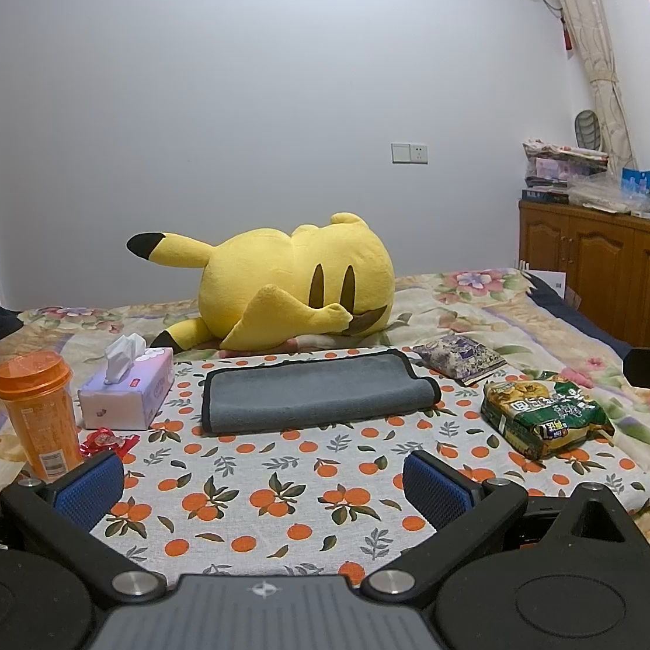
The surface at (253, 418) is 1.7 centimeters above the bed.
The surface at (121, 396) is 4.7 centimeters above the bed.
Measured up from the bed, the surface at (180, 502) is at 0.0 centimeters.
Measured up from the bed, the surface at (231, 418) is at 2.0 centimeters.
